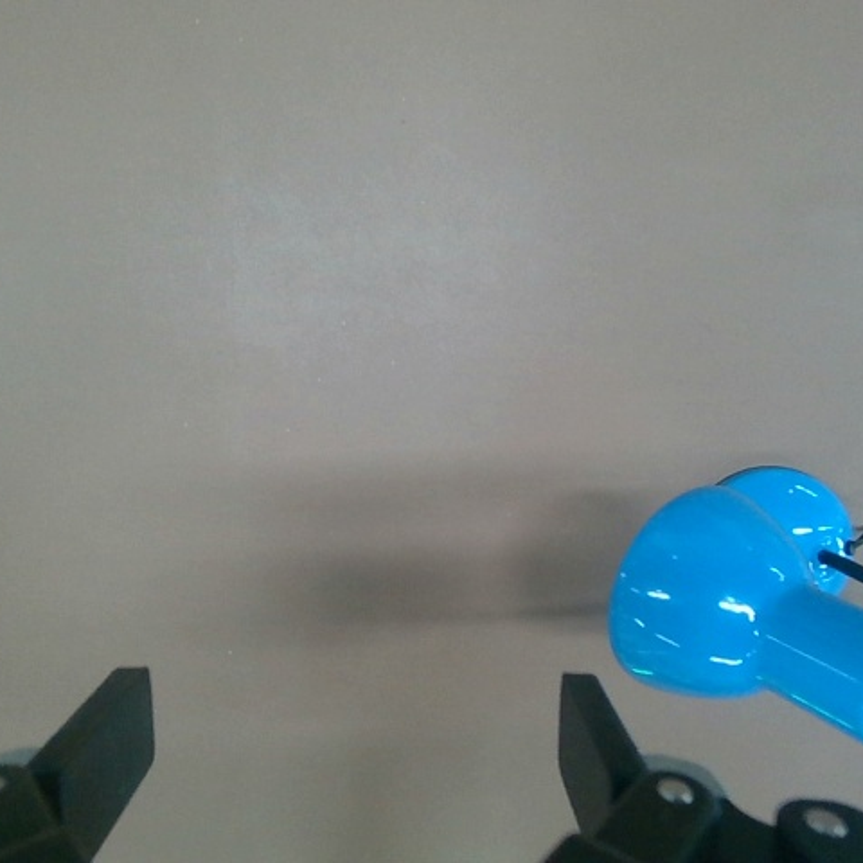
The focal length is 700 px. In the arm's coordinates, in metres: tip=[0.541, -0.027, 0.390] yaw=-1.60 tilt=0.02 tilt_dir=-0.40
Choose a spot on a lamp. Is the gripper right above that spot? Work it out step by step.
Lamp: at (725, 606)
Where the gripper would land: (386, 462)
Gap right in the image ≈ 0.165 m
Gap up in the image ≈ -0.041 m
Image right, in the arm's axes = (cos(yaw), sin(yaw)) = (cos(-1.60), sin(-1.60)) = (-0.029, -1.000)
Image up, in the arm's axes = (-sin(yaw), cos(yaw)) = (1.000, -0.029)
Move = gap right × image right + gap up × image up = 0.165 × (-0.029, -1.000) + (-0.041) × (1.000, -0.029) = (-0.046, -0.164) m
Goal = tip + move = (0.541, -0.027) + (-0.046, -0.164) = (0.495, -0.191) m
Distance to move = √((-0.046)² + (-0.164)²) = 0.170 m
Lined up (within 0.02 m)? 0.170 ≥ 0.02, so no
